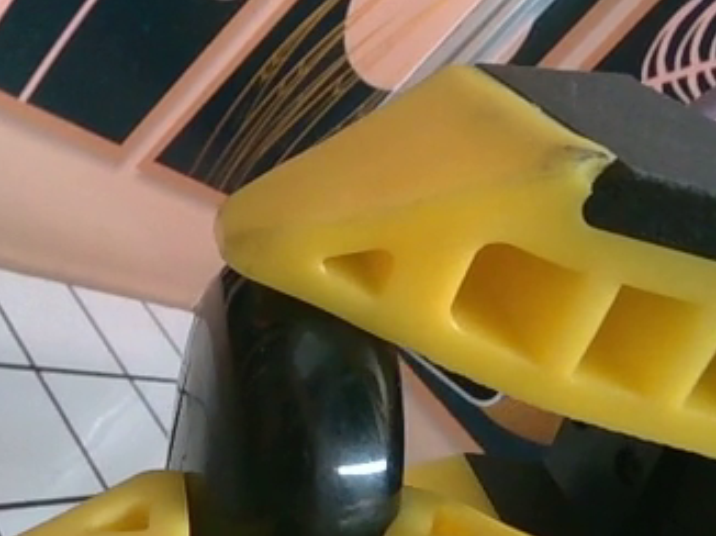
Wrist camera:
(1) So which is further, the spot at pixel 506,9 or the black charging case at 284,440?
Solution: The spot at pixel 506,9
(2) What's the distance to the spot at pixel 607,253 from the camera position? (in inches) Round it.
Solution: 3in
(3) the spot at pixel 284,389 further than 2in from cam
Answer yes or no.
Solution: Yes
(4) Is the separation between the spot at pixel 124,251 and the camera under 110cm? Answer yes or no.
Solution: Yes
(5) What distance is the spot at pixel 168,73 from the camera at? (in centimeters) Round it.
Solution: 63cm
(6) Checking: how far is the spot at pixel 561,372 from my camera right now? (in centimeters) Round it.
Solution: 9cm
